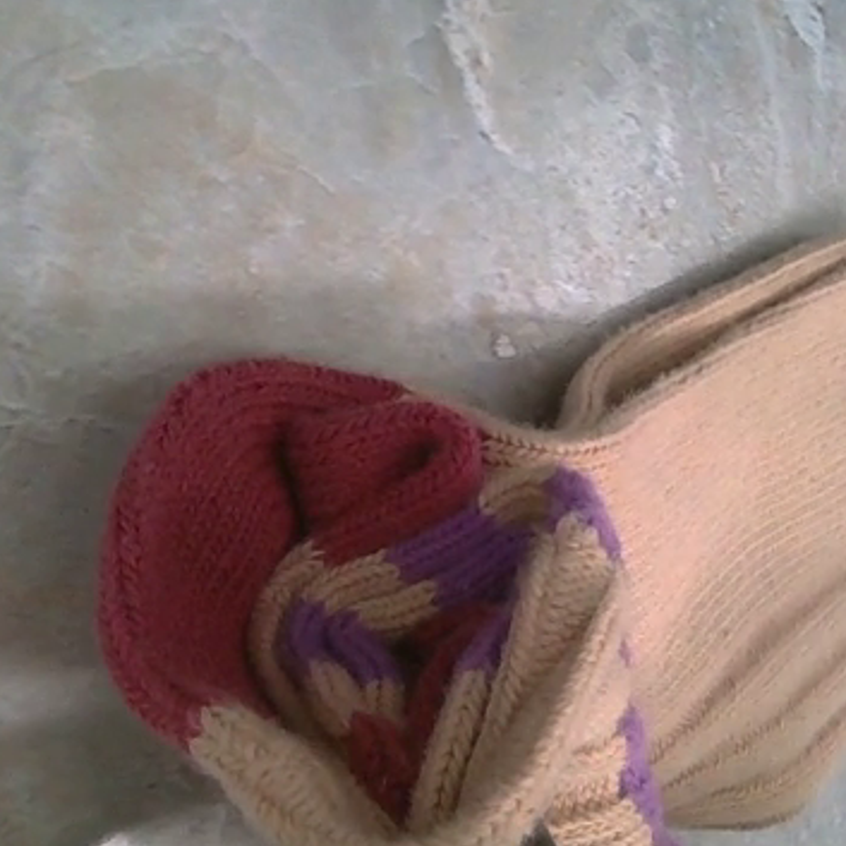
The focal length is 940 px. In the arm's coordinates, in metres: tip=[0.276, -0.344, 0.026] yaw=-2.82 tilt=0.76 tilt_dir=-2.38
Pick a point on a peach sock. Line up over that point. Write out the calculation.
Peach sock: at (804, 502)
Where the gripper would land: (298, 741)
Error right in the picture ≈ 0.089 m
Error up in the picture ≈ 0.019 m
Picture right, in the arm's axes = (cos(yaw), sin(yaw)) = (cos(-2.82), sin(-2.82)) = (-0.949, -0.316)
Picture up, in the arm's axes = (-sin(yaw), cos(yaw)) = (0.316, -0.949)
Move = error right × picture right + error up × picture up = 0.089 × (-0.949, -0.316) + 0.019 × (0.316, -0.949) = (-0.078, -0.046) m
Target = tip + move = (0.276, -0.344) + (-0.078, -0.046) = (0.198, -0.390) m
Distance to move = √((-0.078)² + (-0.046)²) = 0.091 m
Lined up before moving (within 0.02 m)? 0.091 ≥ 0.02, so no
